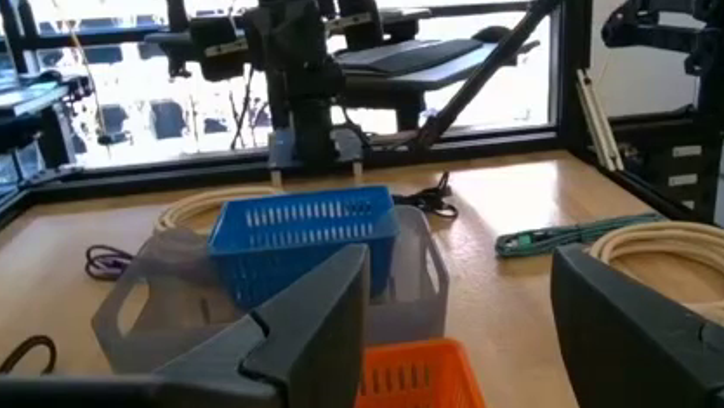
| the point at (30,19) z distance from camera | 322 centimetres. |
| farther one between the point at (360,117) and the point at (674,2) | The point at (360,117). |
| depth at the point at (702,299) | 41 centimetres. |
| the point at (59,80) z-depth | 224 centimetres. |
